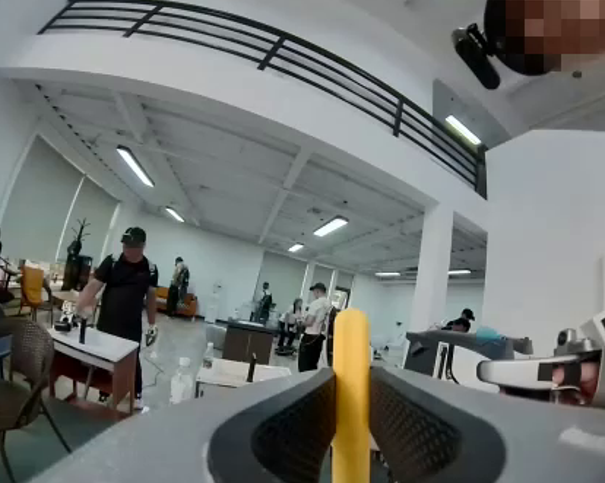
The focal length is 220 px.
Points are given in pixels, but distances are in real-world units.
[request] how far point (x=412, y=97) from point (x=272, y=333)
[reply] 4.30m
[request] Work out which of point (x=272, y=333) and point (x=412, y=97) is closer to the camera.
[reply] Looks like point (x=412, y=97).
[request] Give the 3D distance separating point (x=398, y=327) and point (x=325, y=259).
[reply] Around 2.56m.
